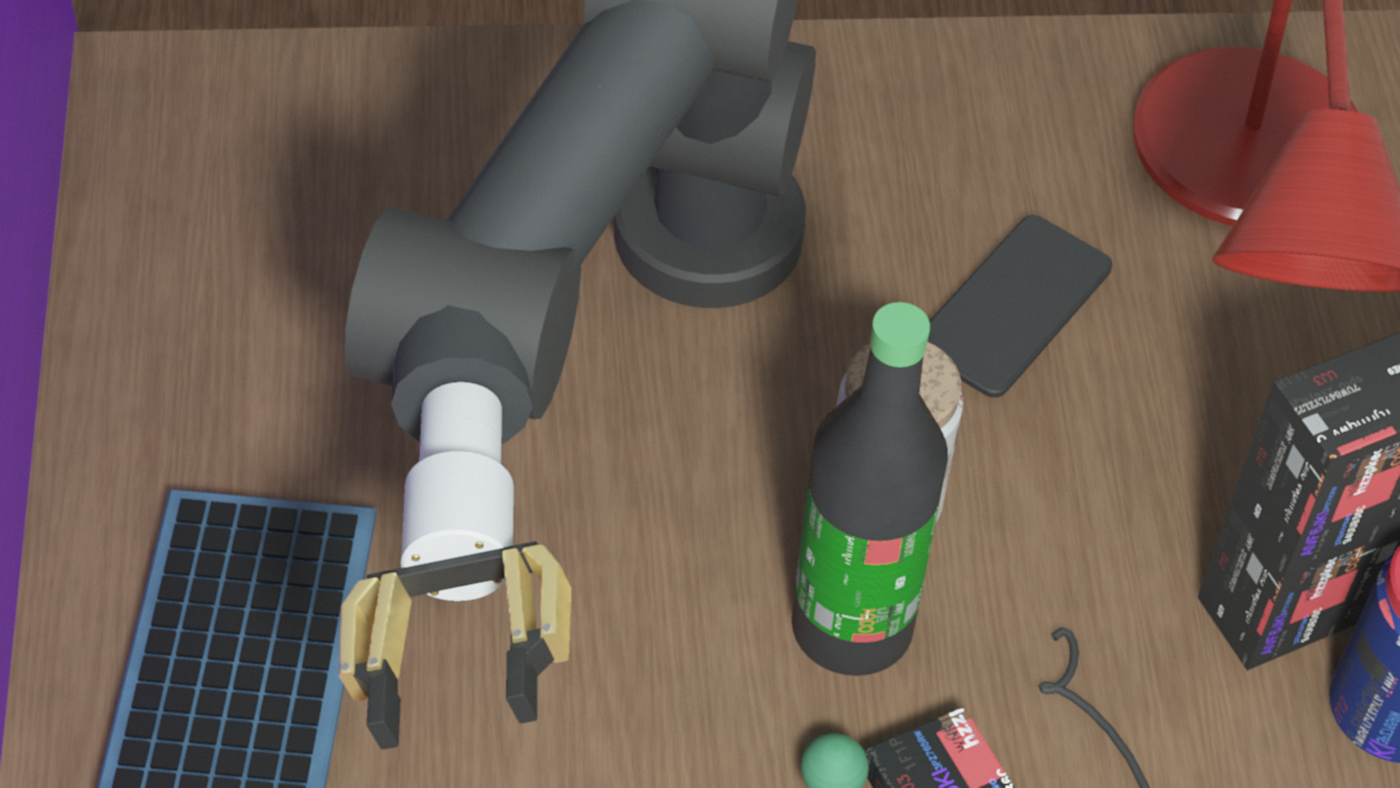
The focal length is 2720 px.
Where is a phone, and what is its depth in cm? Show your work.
Position in the image: (1017, 303)
Opposite edges: (977, 268), (1054, 335)
Size in pixels = sqrt((1054 - 977)^2 + (335 - 268)^2) = 102 px
Physical size: about 7.2 cm
Depth = focal length * physical size / size in pixels = 2720 * 7.2 / 102 = 192.0 cm
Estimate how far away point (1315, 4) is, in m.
3.293
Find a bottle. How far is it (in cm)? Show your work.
Position in the image: (871, 508)
Opposite edges: (809, 476), (939, 501)
Size in pixels = sqrt((939 - 809)^2 + (501 - 476)^2) = 132 px
Physical size: about 7.5 cm
Depth = focal length * physical size / size in pixels = 2720 * 7.5 / 132 = 154.5 cm
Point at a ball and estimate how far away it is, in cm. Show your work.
Position in the image: (834, 763)
Opposite edges: (802, 760), (867, 760)
Size in pixels = 867 - 802 = 65 px
Physical size: about 3.8 cm
Depth = focal length * physical size / size in pixels = 2720 * 3.8 / 65 = 159.0 cm
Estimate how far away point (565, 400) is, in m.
1.772
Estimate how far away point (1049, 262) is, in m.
1.846
